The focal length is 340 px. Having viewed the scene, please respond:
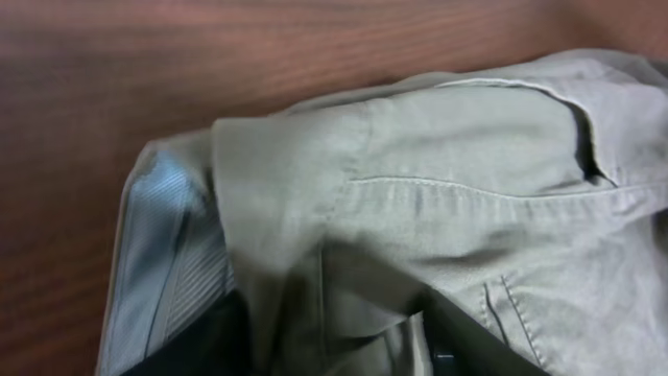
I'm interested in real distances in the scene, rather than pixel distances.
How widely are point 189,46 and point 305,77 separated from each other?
0.162 feet

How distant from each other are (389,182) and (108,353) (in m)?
0.110

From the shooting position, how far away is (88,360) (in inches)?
3.54

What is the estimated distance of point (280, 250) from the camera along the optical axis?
0.376 feet

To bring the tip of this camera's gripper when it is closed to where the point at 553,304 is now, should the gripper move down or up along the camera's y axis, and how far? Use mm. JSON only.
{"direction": "down", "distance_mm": 18}

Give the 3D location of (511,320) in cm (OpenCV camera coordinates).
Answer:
(7.4, 5.6, 14.2)

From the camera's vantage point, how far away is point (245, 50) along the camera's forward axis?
0.147 m

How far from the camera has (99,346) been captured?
0.092 meters

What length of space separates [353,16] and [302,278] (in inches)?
5.61

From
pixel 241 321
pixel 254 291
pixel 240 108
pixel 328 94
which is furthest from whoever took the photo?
pixel 328 94

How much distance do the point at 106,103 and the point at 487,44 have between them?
0.222m

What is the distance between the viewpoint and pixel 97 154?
10.9 cm

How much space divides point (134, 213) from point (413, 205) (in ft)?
0.337

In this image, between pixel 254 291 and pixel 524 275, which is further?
pixel 524 275

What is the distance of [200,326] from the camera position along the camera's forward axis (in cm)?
7.0

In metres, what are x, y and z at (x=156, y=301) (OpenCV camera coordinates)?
(-0.053, 0.033, 0.099)

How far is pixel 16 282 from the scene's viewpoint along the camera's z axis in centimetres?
9.0

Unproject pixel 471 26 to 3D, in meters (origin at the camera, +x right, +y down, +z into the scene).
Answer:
(0.090, -0.108, 0.226)

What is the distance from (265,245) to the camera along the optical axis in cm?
11.3

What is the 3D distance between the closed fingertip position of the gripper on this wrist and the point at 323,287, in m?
0.023

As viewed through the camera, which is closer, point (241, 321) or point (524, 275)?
point (241, 321)

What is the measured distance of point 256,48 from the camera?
0.149 metres

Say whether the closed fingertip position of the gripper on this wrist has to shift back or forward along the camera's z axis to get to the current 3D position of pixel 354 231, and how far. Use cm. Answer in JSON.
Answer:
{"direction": "forward", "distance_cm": 3.6}

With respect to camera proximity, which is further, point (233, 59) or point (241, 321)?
point (233, 59)

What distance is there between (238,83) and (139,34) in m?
0.040

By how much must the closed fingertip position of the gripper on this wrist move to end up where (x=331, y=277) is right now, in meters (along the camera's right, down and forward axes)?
(-0.001, -0.002, 0.025)

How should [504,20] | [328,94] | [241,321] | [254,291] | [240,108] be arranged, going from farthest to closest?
1. [504,20]
2. [328,94]
3. [240,108]
4. [254,291]
5. [241,321]
